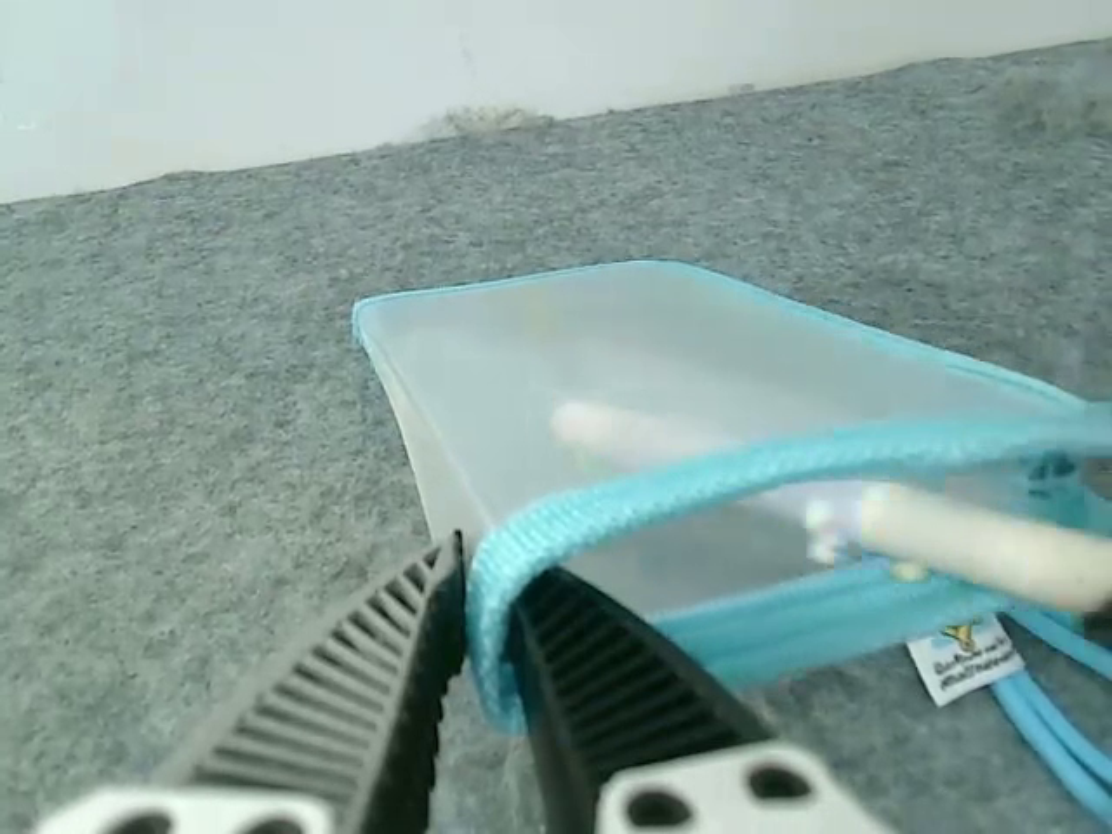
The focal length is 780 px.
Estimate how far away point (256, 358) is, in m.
0.301
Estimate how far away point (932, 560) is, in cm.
14.9
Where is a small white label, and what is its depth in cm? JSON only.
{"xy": [963, 655], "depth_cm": 20.3}
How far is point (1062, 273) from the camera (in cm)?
31.4
